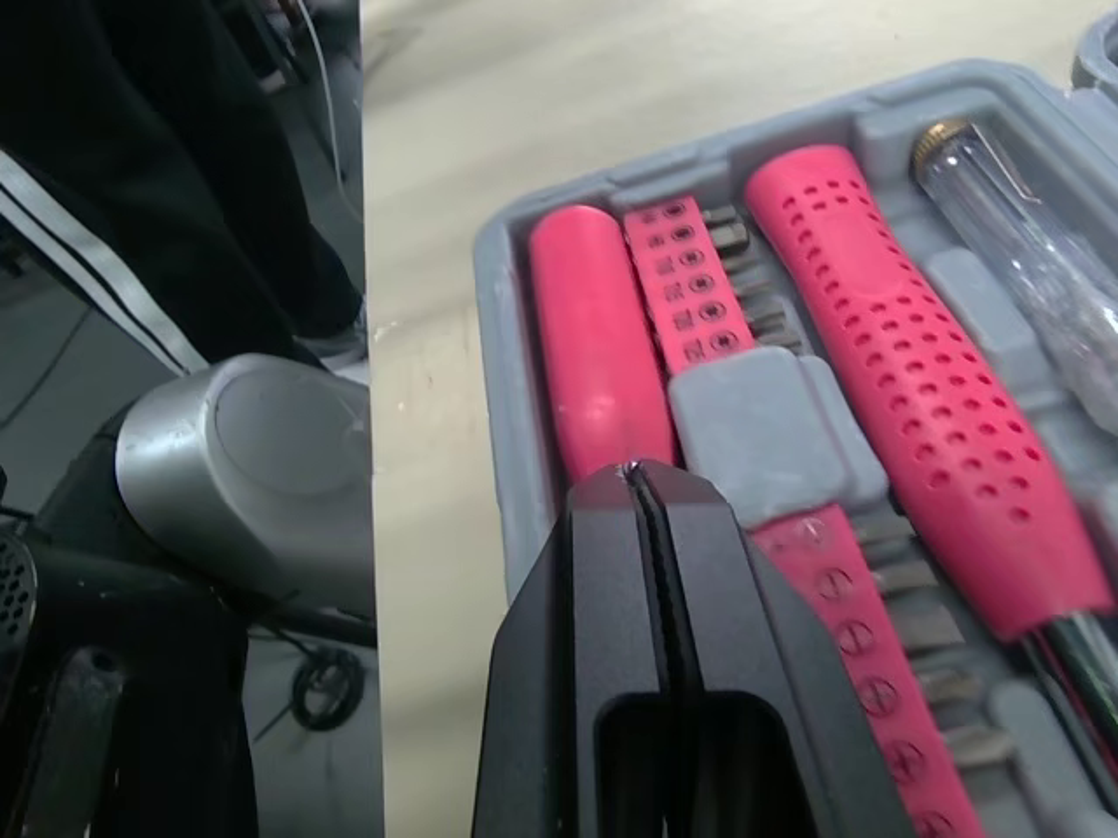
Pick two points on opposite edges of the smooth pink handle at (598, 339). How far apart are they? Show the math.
Actual size ≈ 2.1 cm
Endpoints: (543, 350), (651, 330)
Size in pixels = sqrt((651 - 543)^2 + (350 - 330)^2) = 110 px
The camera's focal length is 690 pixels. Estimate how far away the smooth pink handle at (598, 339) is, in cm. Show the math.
Depth = focal length * actual size / size in pixels = 690 * 2.1 / 110 = 13.2 cm
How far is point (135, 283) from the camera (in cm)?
69.1
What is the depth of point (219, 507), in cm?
22.5
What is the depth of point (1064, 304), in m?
0.115
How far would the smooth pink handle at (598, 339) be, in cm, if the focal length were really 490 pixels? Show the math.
Depth = focal length * actual size / size in pixels = 490 * 2.1 / 110 = 9.4 cm
